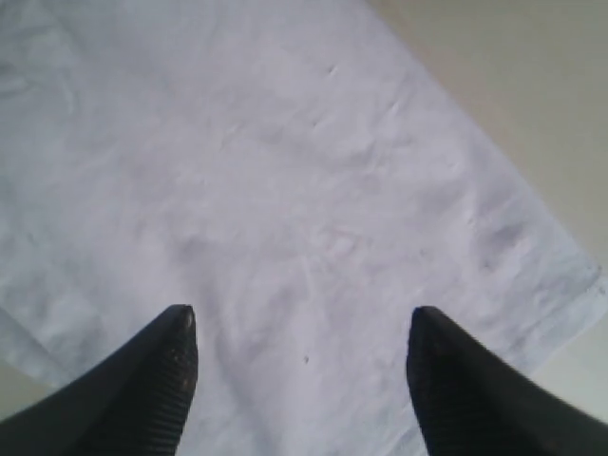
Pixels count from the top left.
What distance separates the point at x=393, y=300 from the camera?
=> 24.4 centimetres
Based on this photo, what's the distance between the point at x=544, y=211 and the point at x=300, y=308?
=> 14.4 centimetres
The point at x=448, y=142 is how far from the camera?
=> 23.6 centimetres
